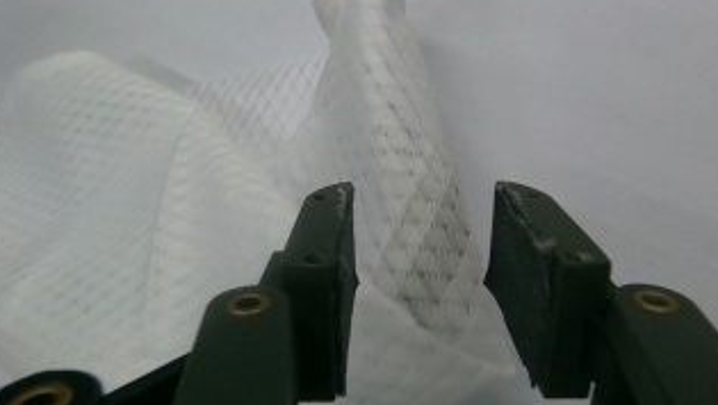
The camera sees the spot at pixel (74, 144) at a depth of 23.5 cm.
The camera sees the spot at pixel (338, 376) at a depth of 7.8 cm.
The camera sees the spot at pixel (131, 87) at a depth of 23.8 cm.
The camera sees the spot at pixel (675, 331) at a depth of 6.3 cm.
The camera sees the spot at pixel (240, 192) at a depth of 19.2 cm.
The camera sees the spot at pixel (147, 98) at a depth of 23.3 cm.
